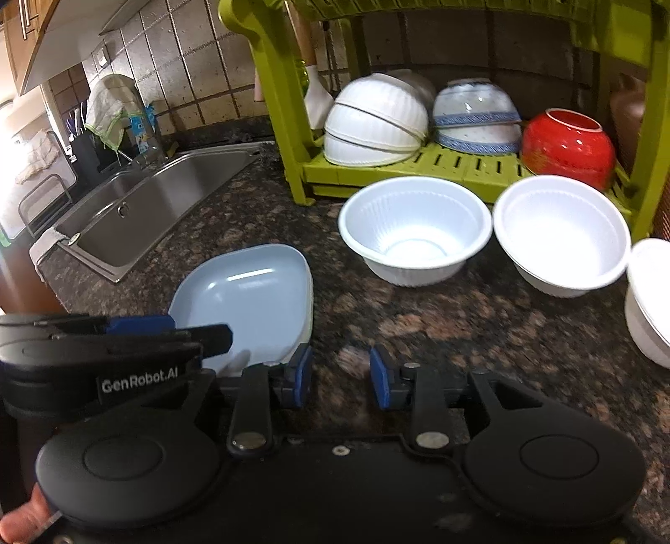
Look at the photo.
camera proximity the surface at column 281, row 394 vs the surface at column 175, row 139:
surface at column 281, row 394
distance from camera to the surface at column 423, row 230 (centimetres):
31
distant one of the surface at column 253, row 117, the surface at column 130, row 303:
surface at column 253, row 117
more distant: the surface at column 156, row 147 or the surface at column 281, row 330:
surface at column 156, row 147
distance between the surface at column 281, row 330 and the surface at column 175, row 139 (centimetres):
92
